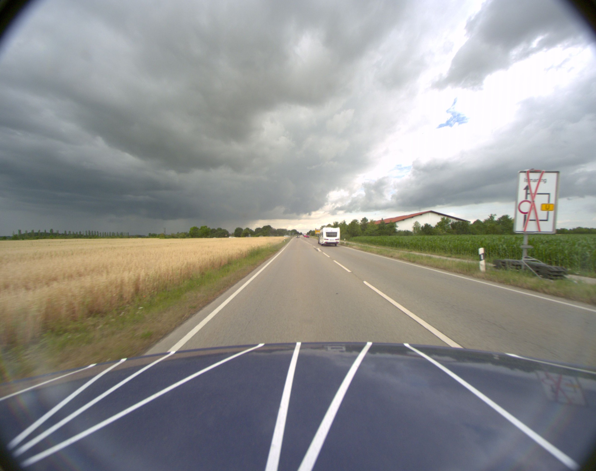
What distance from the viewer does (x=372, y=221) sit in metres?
65.6

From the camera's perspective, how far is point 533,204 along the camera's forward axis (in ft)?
22.2

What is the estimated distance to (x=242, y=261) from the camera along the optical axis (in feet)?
40.6

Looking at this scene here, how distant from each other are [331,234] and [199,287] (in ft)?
86.7

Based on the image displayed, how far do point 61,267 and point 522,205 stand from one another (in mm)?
14801

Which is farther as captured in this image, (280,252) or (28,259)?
(280,252)

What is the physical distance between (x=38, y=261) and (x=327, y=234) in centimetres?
2380

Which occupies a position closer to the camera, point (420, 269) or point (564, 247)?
point (420, 269)

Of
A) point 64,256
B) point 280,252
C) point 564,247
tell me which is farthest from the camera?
point 280,252

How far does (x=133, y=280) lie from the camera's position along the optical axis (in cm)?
508

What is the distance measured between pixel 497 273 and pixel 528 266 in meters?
7.50

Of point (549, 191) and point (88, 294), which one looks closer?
point (88, 294)

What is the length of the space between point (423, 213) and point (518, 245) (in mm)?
69767

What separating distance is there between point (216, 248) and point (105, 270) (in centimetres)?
826

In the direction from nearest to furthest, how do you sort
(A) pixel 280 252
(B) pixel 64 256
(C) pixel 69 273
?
(C) pixel 69 273, (B) pixel 64 256, (A) pixel 280 252

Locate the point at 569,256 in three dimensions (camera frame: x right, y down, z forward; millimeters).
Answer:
(13441, 901, 10392)

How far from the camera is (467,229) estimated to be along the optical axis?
218 ft

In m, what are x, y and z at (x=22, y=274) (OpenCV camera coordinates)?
(-7.11, 0.93, 5.38)

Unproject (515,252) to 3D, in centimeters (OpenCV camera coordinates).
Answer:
(1335, 93, 1292)

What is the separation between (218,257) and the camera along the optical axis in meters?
10.5

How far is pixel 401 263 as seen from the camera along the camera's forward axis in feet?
40.9

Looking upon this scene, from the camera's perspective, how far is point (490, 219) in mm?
71697

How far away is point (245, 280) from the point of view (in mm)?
8214
